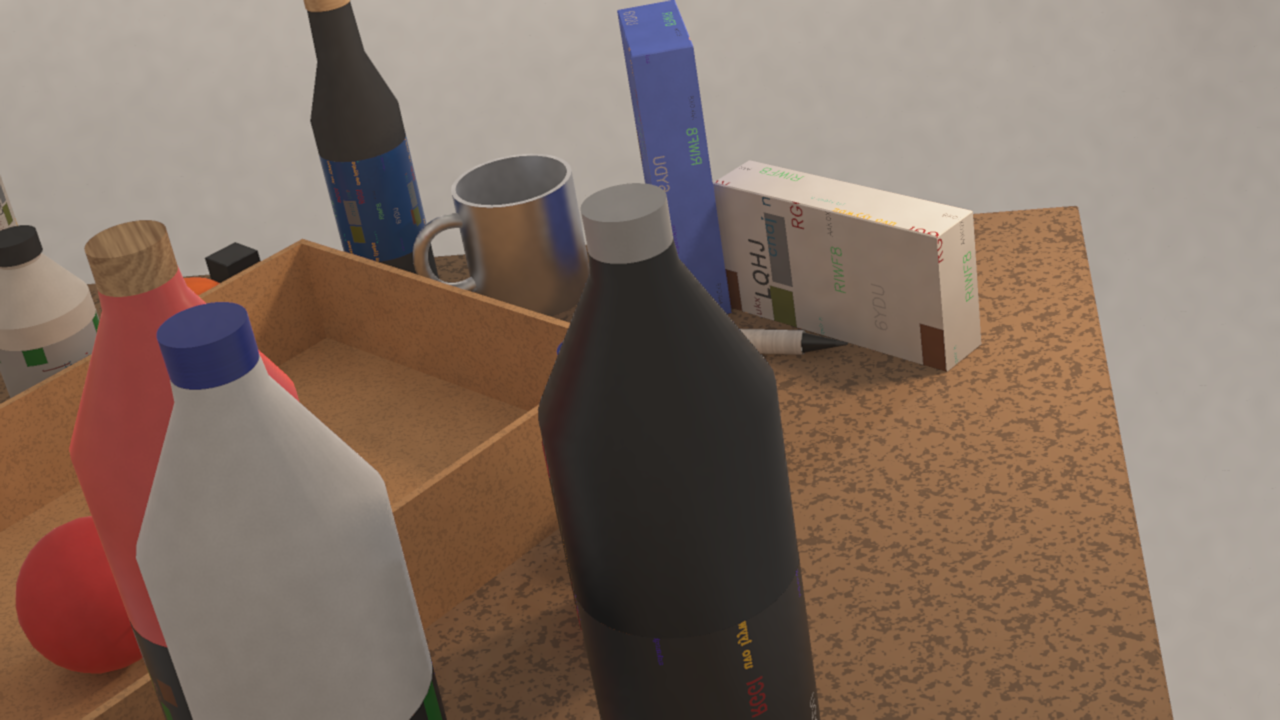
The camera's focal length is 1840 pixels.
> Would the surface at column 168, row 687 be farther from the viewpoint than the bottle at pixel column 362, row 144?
No.
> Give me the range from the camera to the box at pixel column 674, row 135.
1.13 m.
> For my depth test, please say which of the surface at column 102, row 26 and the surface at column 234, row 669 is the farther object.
The surface at column 102, row 26.
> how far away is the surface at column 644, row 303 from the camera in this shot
0.63 m.
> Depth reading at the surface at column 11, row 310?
1.10 m.
